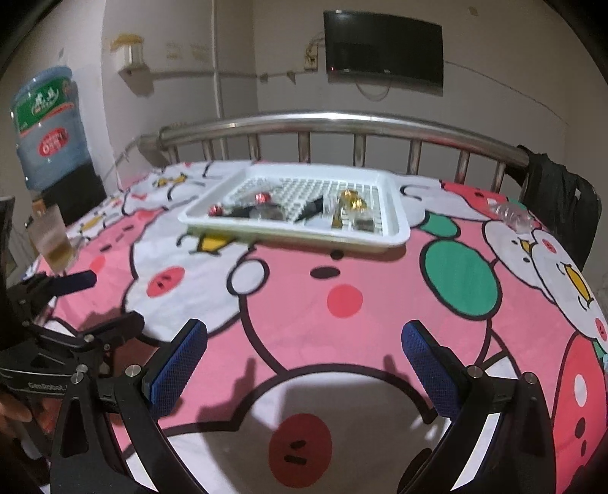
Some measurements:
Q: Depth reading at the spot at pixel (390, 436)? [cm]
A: about 11.8 cm
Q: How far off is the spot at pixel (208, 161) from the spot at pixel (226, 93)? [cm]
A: about 75.4 cm
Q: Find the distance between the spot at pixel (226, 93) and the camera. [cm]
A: about 100.3 cm
